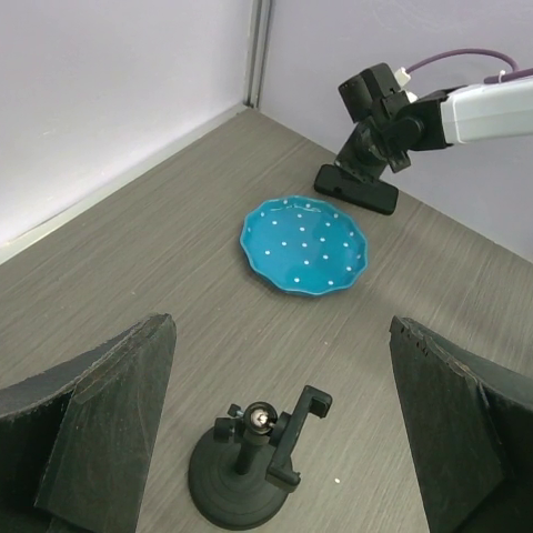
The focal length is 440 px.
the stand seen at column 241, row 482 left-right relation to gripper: left
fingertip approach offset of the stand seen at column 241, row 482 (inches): 1.4
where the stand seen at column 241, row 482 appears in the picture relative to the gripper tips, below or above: below
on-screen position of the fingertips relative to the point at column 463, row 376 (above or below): above
